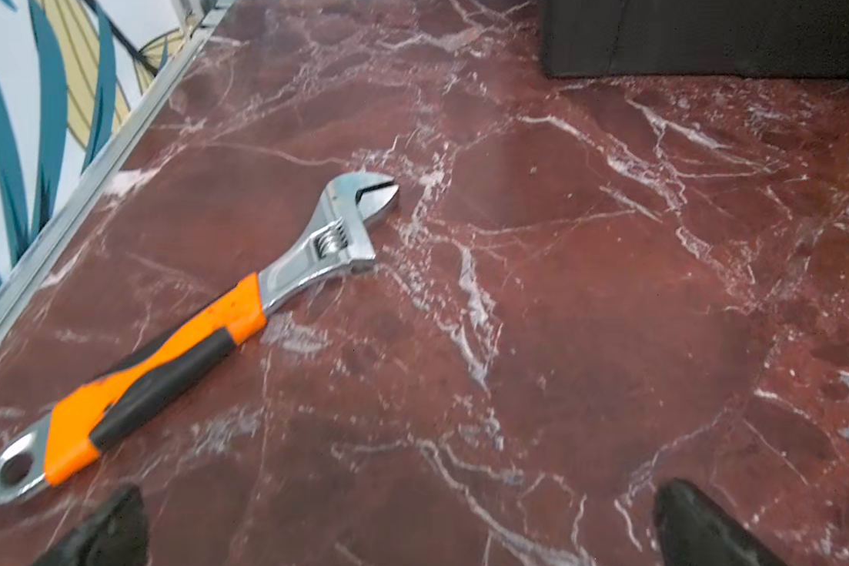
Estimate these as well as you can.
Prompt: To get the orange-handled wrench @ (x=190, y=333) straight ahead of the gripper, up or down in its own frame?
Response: down

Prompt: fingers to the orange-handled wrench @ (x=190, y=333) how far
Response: 0.158 m

